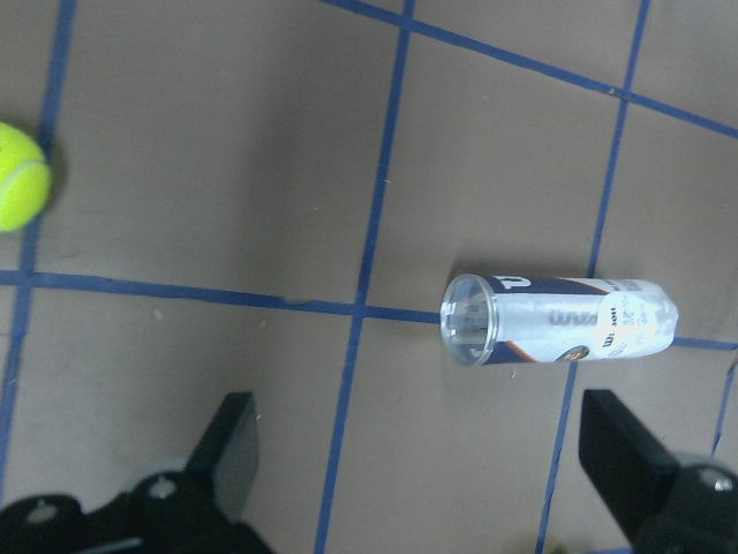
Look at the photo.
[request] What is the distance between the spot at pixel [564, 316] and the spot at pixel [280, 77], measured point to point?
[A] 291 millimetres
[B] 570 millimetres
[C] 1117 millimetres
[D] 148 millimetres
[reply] [A]
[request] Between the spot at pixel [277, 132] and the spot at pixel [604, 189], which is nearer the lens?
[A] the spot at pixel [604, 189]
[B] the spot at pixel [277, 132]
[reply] [B]
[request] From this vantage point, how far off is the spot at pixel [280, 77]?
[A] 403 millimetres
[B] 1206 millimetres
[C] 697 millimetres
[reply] [A]
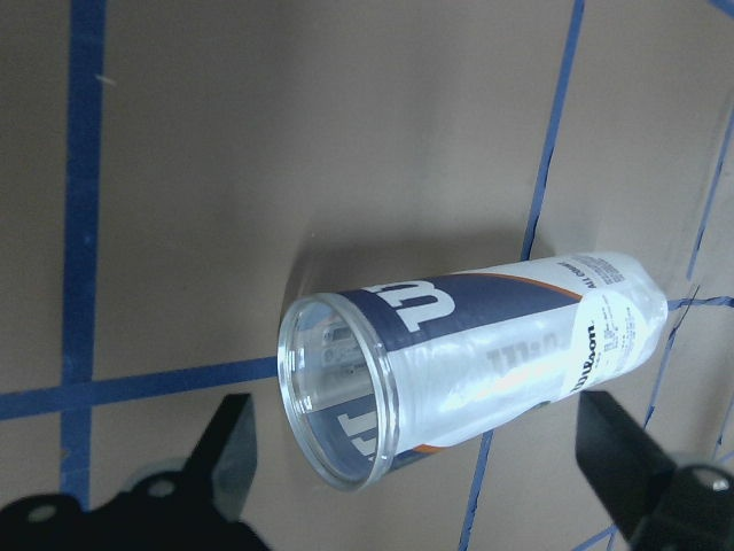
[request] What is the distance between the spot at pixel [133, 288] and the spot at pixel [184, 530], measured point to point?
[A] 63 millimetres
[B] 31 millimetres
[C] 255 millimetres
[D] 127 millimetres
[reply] [D]
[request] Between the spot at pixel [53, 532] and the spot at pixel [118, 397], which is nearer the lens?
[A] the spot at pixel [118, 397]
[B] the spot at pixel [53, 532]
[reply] [B]
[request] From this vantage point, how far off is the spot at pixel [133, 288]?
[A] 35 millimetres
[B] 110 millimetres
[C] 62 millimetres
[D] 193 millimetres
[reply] [D]
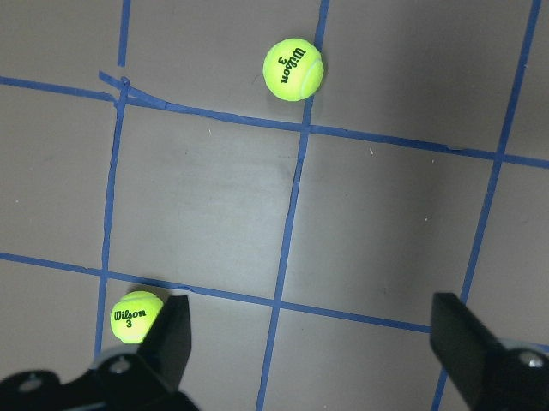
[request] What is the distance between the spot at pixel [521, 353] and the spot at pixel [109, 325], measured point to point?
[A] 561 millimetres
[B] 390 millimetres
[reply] [A]
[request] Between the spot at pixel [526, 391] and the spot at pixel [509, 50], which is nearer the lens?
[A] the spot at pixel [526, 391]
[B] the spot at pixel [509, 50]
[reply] [A]
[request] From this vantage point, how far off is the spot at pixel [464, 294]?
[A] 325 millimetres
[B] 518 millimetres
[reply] [B]
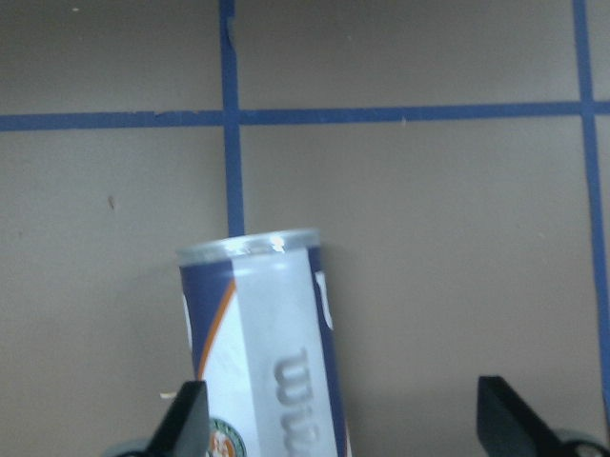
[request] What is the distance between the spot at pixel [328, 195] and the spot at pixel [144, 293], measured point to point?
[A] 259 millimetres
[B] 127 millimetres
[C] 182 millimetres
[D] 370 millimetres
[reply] [B]
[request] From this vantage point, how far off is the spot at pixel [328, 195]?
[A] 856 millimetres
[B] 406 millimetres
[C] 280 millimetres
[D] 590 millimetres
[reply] [C]
